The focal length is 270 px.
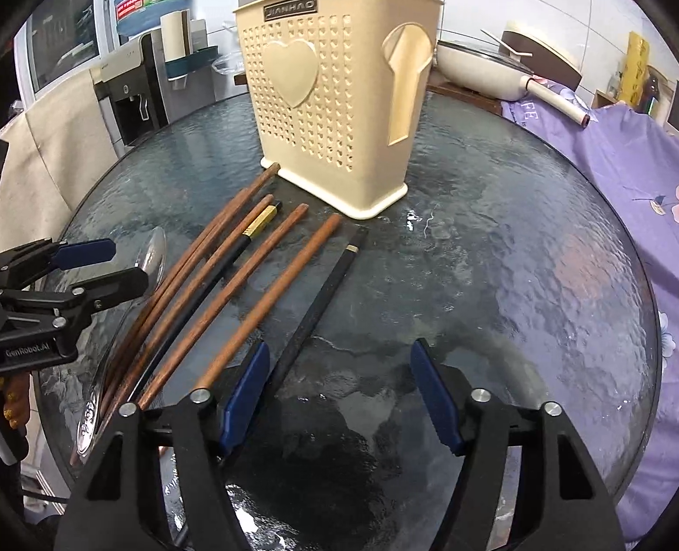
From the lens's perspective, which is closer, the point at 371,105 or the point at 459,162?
the point at 371,105

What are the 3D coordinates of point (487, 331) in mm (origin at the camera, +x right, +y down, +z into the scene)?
(85, 32, 135)

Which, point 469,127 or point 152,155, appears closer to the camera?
point 152,155

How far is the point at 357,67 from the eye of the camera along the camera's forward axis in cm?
10.3

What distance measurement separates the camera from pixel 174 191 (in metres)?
0.221

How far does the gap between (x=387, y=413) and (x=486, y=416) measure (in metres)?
0.059

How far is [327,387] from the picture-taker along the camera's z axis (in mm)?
119

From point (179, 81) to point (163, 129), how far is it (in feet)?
1.375

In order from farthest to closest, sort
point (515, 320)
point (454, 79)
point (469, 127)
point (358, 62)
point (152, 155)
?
point (454, 79), point (469, 127), point (152, 155), point (515, 320), point (358, 62)

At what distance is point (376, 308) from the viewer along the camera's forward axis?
0.145 m

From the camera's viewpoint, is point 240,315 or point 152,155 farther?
point 152,155

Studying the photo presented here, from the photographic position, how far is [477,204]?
205 mm

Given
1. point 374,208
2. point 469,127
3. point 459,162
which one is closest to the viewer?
point 374,208

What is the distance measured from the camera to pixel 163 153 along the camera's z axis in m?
0.286

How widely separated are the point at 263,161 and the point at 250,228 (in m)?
0.098

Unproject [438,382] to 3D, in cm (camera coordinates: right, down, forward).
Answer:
(3.4, 3.7, 8.3)

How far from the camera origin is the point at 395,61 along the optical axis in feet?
0.342

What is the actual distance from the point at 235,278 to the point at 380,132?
119 mm

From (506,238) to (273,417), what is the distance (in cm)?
20.1

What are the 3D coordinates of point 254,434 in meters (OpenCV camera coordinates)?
(-0.039, 0.073, 0.103)

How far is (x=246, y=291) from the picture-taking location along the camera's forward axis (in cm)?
15.1

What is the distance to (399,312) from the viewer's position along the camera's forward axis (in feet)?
0.470

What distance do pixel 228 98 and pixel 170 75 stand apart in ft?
1.256
